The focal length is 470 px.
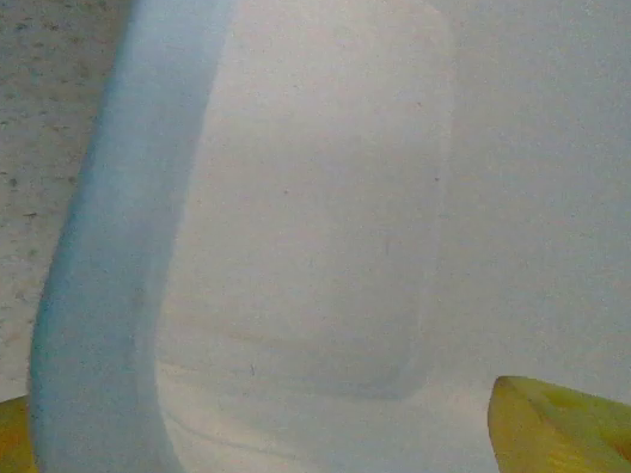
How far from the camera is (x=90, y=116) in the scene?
223 millimetres

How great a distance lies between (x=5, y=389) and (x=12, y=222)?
72mm

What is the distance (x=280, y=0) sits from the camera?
22.4 centimetres

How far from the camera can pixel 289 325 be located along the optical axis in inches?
9.08

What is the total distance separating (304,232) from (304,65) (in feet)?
0.272

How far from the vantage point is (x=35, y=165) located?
20.9 cm

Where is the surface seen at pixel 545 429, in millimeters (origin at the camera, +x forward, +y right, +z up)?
(73, 36, -30)

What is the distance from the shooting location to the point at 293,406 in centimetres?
22.6

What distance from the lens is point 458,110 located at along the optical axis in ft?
0.875

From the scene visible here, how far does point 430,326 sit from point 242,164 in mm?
135

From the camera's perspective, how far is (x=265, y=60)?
0.720 feet

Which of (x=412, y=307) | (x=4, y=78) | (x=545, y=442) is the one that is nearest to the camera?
(x=545, y=442)

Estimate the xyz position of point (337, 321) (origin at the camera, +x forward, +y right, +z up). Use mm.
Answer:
(238, 11, -43)

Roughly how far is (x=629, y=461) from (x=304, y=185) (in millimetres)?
178

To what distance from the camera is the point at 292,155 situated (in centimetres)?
22.7

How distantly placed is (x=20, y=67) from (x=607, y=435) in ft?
0.833

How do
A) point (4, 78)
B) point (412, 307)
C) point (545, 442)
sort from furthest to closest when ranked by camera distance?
point (412, 307) > point (4, 78) > point (545, 442)

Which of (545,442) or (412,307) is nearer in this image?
(545,442)

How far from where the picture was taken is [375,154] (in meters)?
0.247

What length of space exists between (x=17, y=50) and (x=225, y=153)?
109mm

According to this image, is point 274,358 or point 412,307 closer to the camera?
point 274,358

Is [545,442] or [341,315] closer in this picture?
[545,442]

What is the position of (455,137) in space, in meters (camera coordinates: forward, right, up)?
(0.265, 0.080, 0.056)
